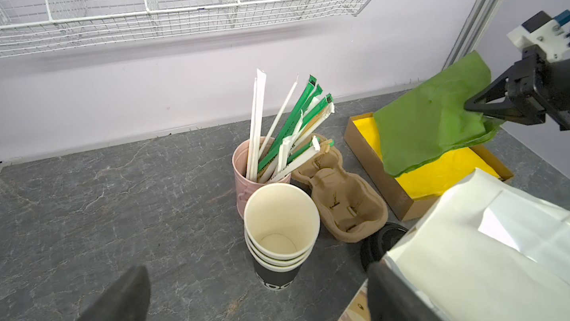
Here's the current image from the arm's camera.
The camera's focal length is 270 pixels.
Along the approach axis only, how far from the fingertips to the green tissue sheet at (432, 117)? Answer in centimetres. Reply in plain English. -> The approach depth from the fingertips to the green tissue sheet at (432, 117) is about 32.6 centimeters.
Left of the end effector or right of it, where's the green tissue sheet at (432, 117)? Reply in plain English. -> To line up with the green tissue sheet at (432, 117), the gripper must shift right.
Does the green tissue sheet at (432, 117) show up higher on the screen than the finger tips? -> Yes.
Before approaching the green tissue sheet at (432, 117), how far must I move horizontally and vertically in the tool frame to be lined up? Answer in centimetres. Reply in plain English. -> In the tool frame, pointing the fingers straight at the green tissue sheet at (432, 117) calls for a shift of 29.1 centimeters right and 8.8 centimeters down.
